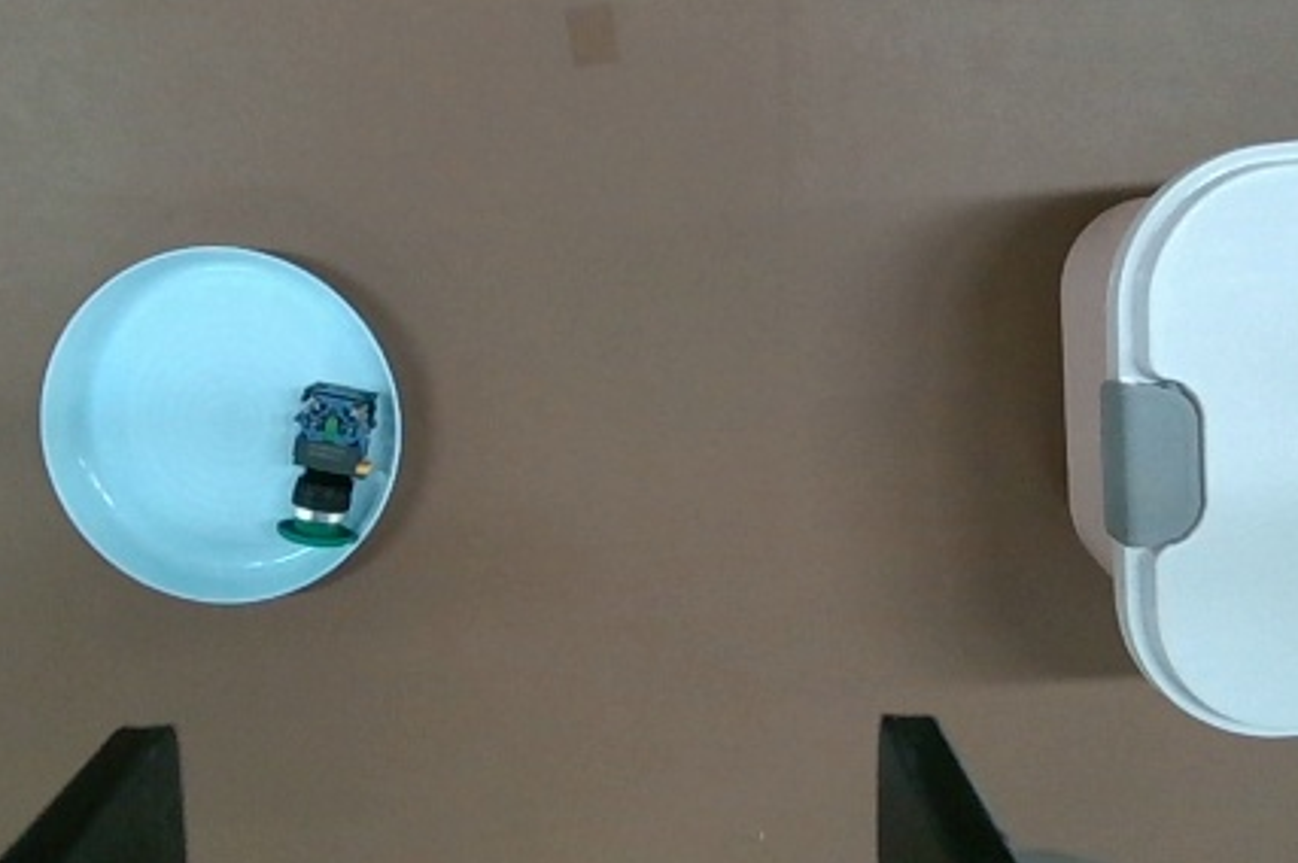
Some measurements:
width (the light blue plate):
18.5 cm
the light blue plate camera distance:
61.0 cm
